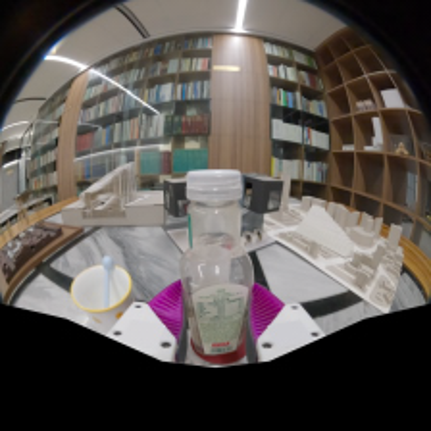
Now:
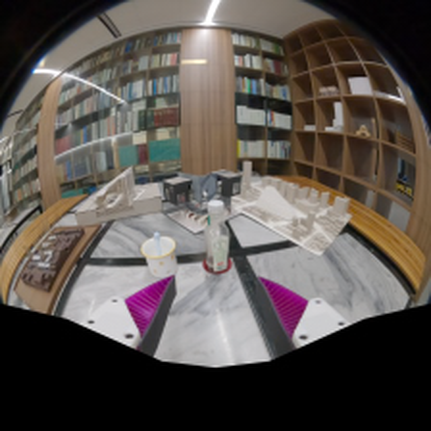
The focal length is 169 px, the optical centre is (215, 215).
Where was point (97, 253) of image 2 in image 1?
[58, 262]
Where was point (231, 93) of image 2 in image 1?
[266, 104]
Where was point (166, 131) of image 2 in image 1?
[194, 140]
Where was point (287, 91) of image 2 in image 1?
[323, 107]
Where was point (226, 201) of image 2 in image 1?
[256, 220]
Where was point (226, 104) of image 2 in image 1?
[260, 116]
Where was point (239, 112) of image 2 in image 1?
[274, 126]
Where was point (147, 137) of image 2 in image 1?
[172, 144]
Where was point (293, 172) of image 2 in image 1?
[329, 198]
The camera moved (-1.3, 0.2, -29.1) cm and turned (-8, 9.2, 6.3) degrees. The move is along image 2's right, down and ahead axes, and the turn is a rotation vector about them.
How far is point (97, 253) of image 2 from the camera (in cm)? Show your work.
Match in image 1: (58, 262)
Lens distortion: too large to triangulate
Depth ≈ 53.5 cm
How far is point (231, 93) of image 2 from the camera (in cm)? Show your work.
Match in image 1: (266, 104)
Lens distortion: too large to triangulate
Depth ≈ 186.5 cm
